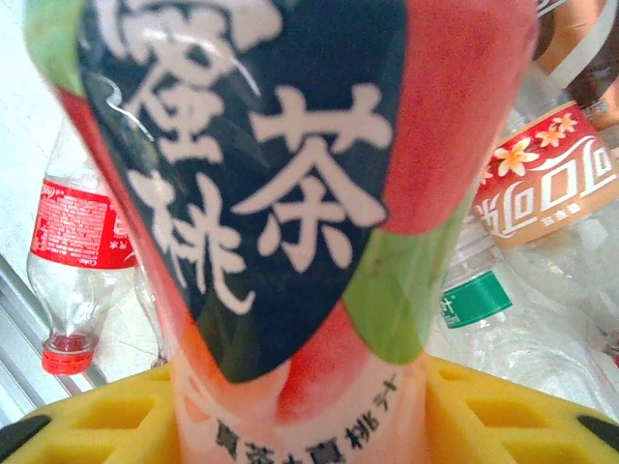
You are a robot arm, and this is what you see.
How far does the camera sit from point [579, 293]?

Roughly 18.7 cm.

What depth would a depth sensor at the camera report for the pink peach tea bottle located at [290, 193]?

4.8 cm or so.

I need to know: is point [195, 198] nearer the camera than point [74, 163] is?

yes

